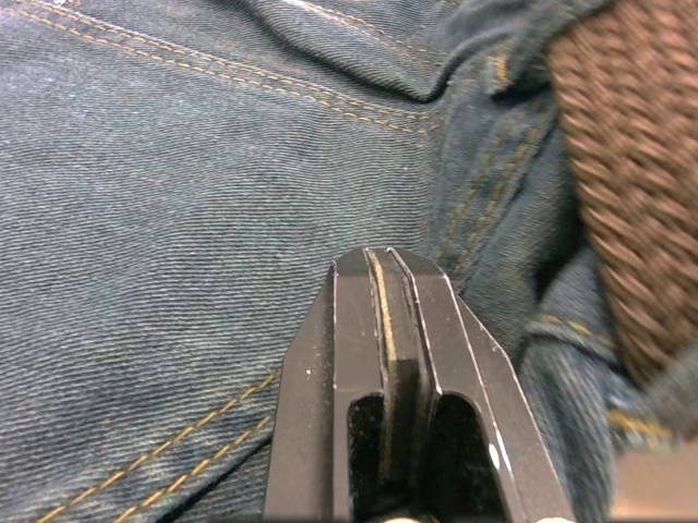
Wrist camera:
I'd like the distance from the camera to the spot at column 115, row 166.
Answer: Roughly 10.6 cm.
Is the spot at column 36, row 87 at less than 22 cm from the camera? True or false?
Answer: True
Range to the brown weave at column 623, row 163?
Answer: That's 7.4 cm.
How far into the scene is the spot at column 93, row 441, counting from the camera?
Answer: It's 7.3 cm away.
What's nearer the camera in this picture, the spot at column 431, row 432 or the spot at column 165, row 304?
Answer: I'd say the spot at column 431, row 432.
distance camera the spot at column 660, row 166
Answer: The camera is 7.0 cm from the spot at column 660, row 166.
Please compute the straight-line distance between the spot at column 660, row 166 and the spot at column 165, row 304.
Answer: It comes to 9.5 cm.
Give me the range from the camera to the spot at column 573, row 447.
Answer: About 6.4 cm.
